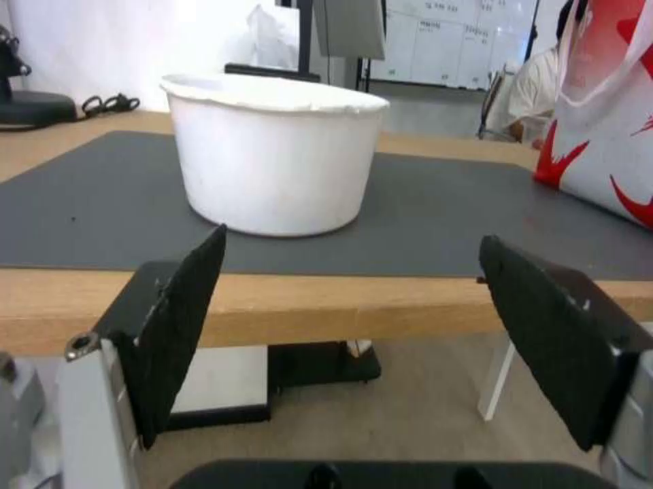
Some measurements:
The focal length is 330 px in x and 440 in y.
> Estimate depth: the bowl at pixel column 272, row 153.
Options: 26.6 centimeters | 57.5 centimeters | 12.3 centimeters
26.6 centimeters
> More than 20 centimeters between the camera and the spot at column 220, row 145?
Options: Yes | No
Yes
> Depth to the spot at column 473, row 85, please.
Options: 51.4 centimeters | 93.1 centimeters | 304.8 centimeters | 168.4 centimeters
304.8 centimeters
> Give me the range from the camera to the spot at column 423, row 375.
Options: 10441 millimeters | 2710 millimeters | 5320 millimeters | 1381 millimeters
1381 millimeters
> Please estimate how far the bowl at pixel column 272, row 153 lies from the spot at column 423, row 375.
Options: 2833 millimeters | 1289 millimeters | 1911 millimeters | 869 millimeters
1289 millimeters
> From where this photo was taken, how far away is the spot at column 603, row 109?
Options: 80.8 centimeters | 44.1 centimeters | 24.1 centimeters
44.1 centimeters
